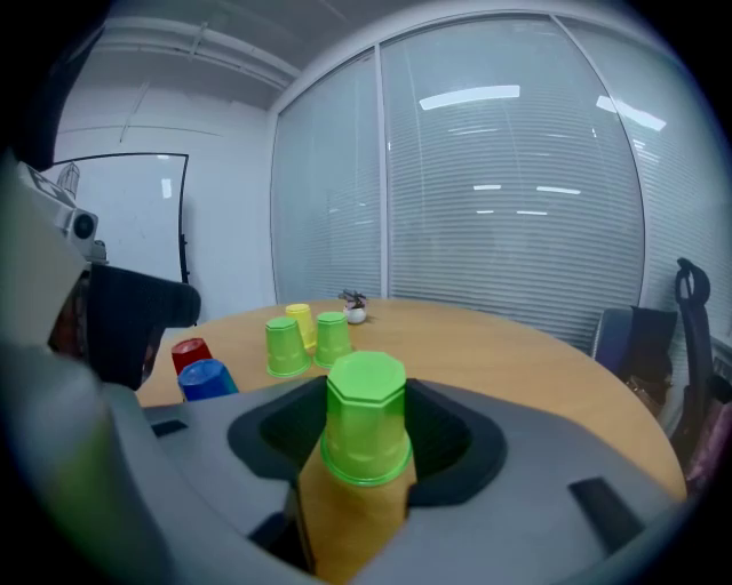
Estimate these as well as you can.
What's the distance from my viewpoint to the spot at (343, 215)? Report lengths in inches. 34.3
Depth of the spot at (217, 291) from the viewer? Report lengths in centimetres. 111.8
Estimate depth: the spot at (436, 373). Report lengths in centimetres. 24.6
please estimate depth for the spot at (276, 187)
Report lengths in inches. 47.4
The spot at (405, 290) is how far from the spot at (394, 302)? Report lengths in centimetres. 10.7
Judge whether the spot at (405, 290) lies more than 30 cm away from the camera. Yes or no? yes
